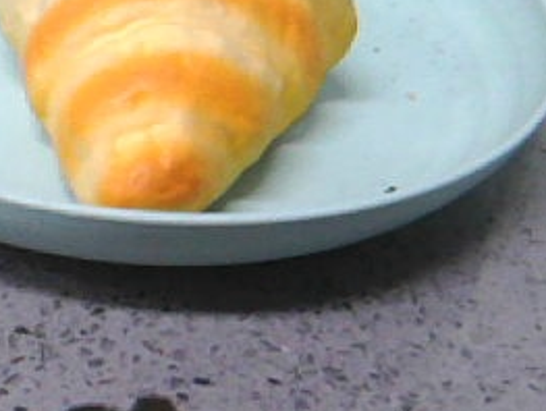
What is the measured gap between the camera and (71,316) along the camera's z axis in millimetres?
188

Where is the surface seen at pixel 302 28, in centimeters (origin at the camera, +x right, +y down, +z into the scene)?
(0.6, -3.9, 22.4)

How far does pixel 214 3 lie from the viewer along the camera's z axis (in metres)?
0.209

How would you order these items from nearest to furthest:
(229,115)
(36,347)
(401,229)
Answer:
(36,347) → (229,115) → (401,229)

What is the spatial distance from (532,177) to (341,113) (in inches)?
1.84

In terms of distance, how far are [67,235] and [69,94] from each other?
0.125ft

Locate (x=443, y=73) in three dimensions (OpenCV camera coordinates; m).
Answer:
(0.043, -0.034, 0.271)

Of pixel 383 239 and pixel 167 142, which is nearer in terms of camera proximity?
pixel 167 142

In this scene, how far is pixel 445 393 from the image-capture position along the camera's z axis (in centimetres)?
19.1

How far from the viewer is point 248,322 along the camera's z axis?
0.196m

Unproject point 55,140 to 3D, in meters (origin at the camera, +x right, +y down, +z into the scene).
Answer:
(-0.045, -0.014, 0.206)

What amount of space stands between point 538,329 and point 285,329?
0.051 m

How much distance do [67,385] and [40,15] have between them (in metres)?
0.083

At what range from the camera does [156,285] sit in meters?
0.199

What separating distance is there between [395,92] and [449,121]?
17 millimetres

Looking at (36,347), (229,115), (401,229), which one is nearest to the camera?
(36,347)

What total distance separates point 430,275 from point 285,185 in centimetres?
3.7

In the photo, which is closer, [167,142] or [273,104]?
[167,142]

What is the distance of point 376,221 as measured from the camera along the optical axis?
0.640 ft

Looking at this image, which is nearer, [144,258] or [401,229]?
[144,258]

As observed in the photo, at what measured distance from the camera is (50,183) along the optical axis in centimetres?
21.5

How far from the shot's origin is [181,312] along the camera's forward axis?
0.638 ft

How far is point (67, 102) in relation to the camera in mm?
202
